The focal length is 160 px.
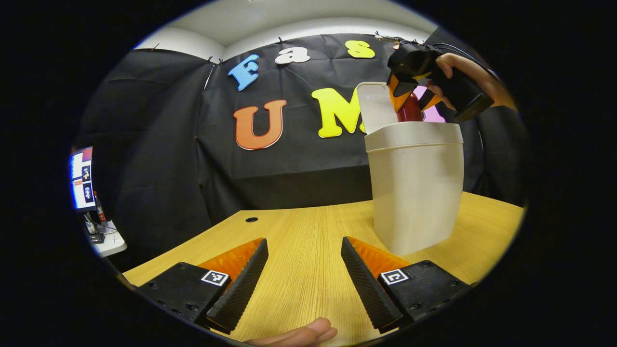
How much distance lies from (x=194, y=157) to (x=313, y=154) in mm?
648

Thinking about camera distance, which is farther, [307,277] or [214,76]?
[214,76]

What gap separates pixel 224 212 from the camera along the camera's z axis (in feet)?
2.434

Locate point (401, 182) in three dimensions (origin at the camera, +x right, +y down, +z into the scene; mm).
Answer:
(155, 10, 218)

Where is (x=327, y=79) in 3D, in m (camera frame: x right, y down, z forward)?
(0.107, -0.583, 0.651)

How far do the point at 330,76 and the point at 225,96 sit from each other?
623mm

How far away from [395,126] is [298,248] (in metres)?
0.358

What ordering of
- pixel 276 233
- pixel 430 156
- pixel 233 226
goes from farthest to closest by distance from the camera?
pixel 233 226 > pixel 276 233 > pixel 430 156

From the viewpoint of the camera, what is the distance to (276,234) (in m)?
0.434

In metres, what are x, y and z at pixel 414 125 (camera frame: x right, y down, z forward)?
(0.167, -0.093, 0.183)

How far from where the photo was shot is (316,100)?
664 millimetres

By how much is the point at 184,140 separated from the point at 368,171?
94.6cm

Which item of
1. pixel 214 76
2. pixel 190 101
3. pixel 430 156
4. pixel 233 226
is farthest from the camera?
pixel 214 76

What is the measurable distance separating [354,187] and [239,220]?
0.525m

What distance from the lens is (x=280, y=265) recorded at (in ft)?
0.888

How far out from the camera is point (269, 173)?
0.693m

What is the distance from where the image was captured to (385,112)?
35.1 centimetres

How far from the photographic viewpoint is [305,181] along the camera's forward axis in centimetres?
67.7

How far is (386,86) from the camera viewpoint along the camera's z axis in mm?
326

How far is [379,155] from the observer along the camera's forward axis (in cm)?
28.4

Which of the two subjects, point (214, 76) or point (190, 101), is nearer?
point (190, 101)

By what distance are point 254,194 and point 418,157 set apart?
0.691m
